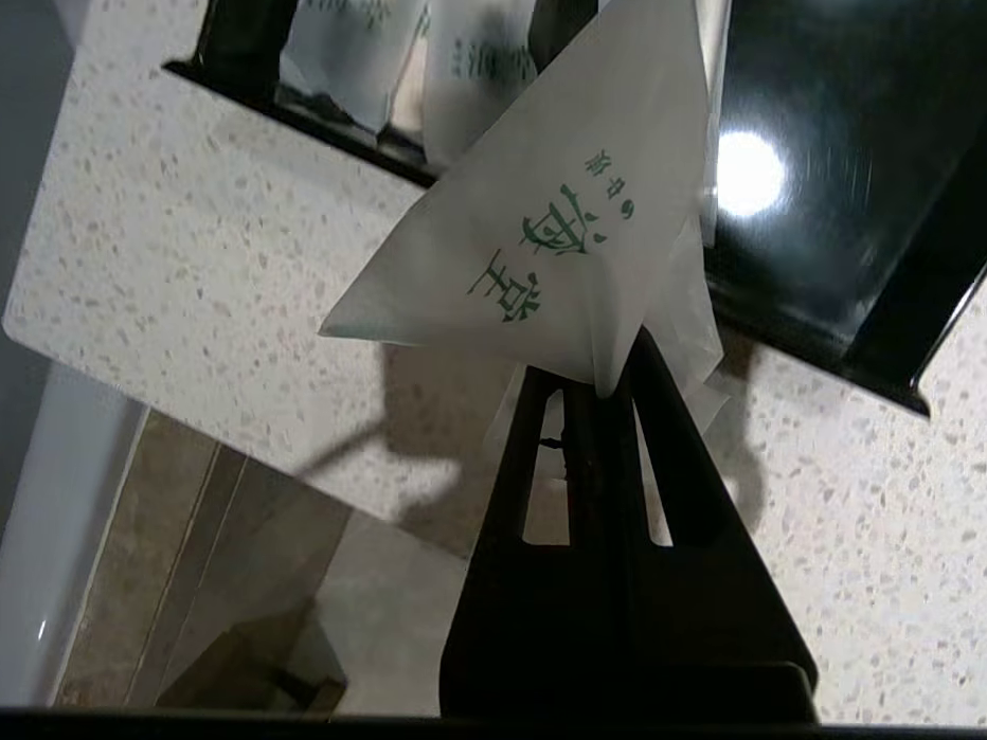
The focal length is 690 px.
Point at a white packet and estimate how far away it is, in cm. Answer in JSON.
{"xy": [357, 16], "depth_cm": 19.4}
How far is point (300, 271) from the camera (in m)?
0.229
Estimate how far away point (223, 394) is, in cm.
23.8
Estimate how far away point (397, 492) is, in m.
0.239
